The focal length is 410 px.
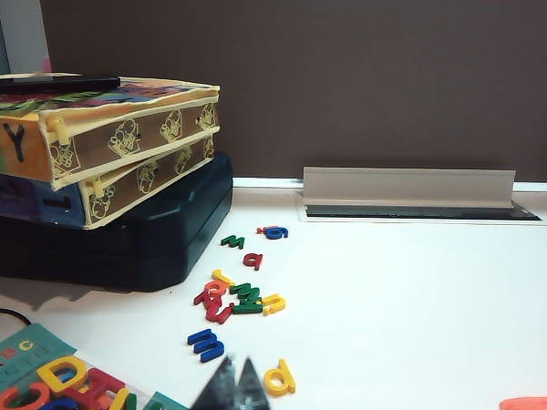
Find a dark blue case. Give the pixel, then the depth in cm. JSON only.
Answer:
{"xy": [114, 235], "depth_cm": 41.6}

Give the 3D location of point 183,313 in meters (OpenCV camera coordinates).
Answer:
(-0.089, 0.108, 0.410)

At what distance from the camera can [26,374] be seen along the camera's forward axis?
0.290 m

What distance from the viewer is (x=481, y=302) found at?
439 millimetres

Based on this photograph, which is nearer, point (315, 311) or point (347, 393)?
point (347, 393)

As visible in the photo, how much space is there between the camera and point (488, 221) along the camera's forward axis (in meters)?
0.642

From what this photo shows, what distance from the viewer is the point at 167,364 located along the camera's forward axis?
1.133 feet

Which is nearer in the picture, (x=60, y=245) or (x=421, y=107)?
(x=60, y=245)

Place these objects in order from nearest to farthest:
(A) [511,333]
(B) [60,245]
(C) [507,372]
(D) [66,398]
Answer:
(D) [66,398] → (C) [507,372] → (A) [511,333] → (B) [60,245]

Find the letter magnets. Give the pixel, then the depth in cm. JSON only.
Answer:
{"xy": [247, 309], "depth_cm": 41.0}

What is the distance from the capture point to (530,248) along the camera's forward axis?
56.3 cm

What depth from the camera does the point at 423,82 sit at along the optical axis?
686 millimetres

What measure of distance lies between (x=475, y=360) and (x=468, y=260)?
0.193 meters

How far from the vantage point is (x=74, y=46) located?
0.661m

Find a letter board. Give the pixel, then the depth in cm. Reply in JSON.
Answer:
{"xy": [60, 391], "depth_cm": 26.8}

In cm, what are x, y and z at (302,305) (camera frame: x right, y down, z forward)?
(3.0, 10.4, 42.6)

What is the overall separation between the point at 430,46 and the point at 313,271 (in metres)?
0.426

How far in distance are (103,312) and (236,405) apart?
18.1 cm

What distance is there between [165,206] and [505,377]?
351 millimetres

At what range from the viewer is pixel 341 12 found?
64.3 cm
